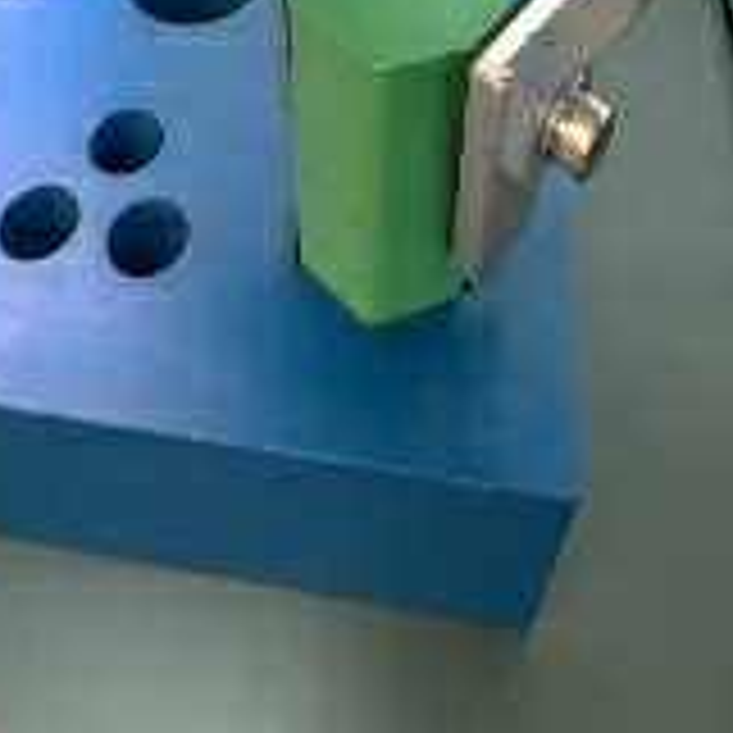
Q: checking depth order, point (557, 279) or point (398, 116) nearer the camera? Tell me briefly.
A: Point (398, 116), it seems.
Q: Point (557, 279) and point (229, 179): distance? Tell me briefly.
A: Estimated: 78 millimetres.
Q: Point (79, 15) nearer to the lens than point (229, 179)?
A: No.
